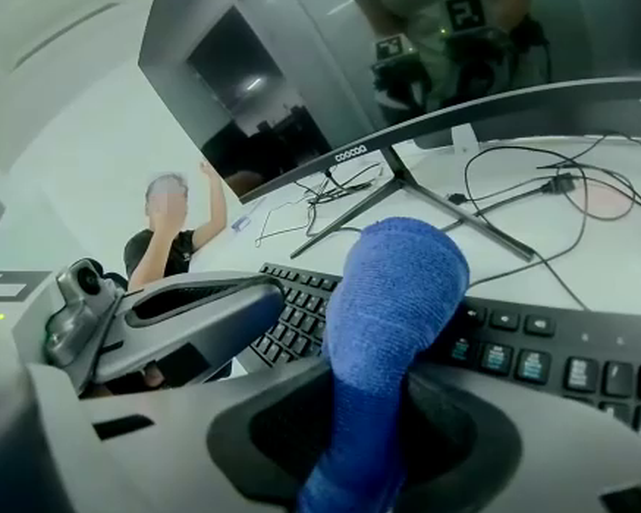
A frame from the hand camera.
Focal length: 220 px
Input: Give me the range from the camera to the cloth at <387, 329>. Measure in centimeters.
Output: 7.8
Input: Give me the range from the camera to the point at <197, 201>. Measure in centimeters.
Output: 200.2
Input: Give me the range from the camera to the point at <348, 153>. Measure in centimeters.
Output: 22.7
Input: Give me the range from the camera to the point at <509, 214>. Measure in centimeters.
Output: 16.2
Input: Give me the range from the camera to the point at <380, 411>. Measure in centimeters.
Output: 7.4
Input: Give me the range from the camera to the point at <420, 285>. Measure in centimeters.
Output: 8.4
